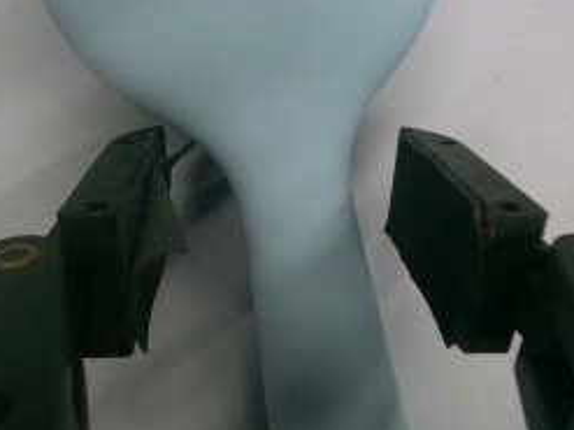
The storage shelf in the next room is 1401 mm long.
Let me know the depth of the spot at pixel <145, 205>. A rough figure will do. Roughly 0.08 m from the viewpoint.
camera to the spot at pixel <524, 166> longer than camera to the point seen at <275, 61>? Return a boolean. True
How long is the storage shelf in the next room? 1401 mm
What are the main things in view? A pale blue utensil-like object, two dark gripper fingers, a whitish surface
How far away from the viewer does the spot at pixel <254, 287> sit? A rough figure will do. 0.09 m, roughly.
How far would I have to move to get from the point seen at <275, 61> to the spot at pixel <524, 166> in a straight line? A rough figure will do. About 0.07 m, straight-line.
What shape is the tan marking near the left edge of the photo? An oval ring
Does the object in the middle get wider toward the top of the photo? Yes, it flares out toward the top.
